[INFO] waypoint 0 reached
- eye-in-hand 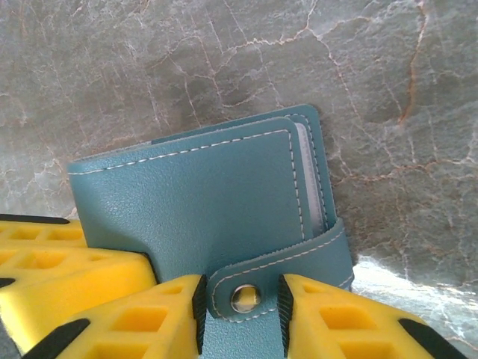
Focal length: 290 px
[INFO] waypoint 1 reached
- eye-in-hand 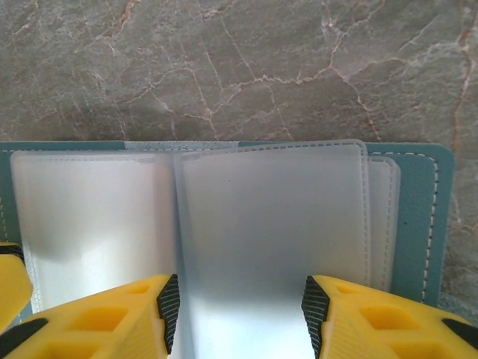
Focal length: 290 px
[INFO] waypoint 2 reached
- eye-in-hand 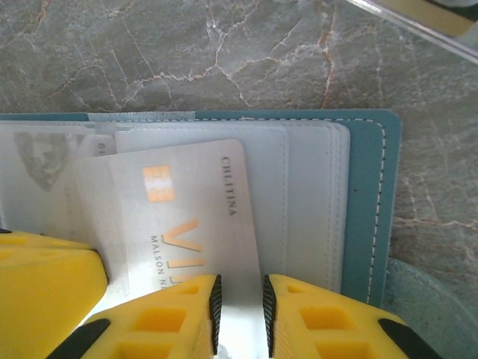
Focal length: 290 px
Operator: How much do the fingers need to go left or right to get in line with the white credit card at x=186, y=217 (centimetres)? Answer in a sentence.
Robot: Centering the tool tip on the white credit card at x=186, y=217 calls for a sideways translation of 1.7 cm left.
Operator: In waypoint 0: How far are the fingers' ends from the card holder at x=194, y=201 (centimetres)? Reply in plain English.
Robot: Straight-line range from the fingertips to the card holder at x=194, y=201: 3.2 cm.
